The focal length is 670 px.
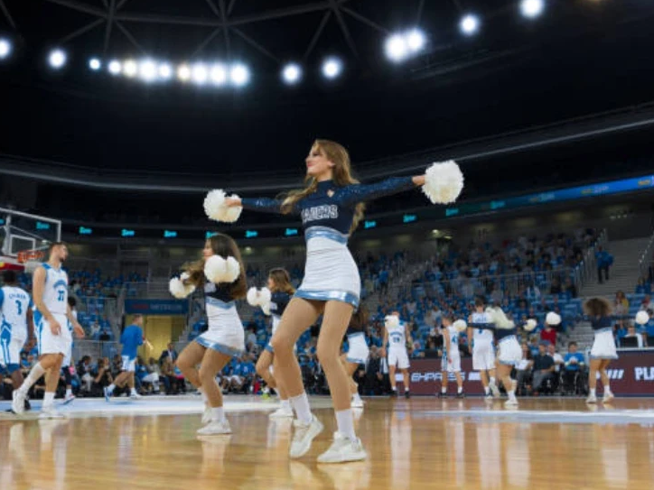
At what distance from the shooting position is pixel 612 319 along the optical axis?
14279mm

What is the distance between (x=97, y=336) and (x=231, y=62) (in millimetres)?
14466

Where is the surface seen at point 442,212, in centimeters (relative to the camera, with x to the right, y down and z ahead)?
(577, -163, 3392)

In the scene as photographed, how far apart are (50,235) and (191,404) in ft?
55.5

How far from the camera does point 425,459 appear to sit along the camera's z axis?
4099 mm

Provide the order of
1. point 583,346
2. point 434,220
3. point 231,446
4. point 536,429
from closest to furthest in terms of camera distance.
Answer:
point 231,446 < point 536,429 < point 583,346 < point 434,220

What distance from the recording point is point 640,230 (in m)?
30.7

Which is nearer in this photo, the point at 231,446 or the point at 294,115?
the point at 231,446

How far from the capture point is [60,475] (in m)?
3.31

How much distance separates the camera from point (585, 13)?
86.1 feet

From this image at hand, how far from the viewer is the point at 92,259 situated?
124 ft

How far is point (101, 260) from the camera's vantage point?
126 ft

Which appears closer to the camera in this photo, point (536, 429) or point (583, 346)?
point (536, 429)

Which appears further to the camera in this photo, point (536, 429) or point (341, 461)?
point (536, 429)

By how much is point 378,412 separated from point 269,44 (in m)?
25.5

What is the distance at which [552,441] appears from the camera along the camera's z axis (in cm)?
519

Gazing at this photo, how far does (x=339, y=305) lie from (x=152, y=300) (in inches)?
1276

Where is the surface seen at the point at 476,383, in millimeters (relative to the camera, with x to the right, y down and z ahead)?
(4421, 4124, 20074)

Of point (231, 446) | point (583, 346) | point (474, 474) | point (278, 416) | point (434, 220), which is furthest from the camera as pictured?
point (434, 220)

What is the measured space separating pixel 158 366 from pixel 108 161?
45.9 feet

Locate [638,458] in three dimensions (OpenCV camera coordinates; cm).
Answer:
(185, 127, 407)

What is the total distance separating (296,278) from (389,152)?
8303 mm

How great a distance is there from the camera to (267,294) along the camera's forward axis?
8.16 m
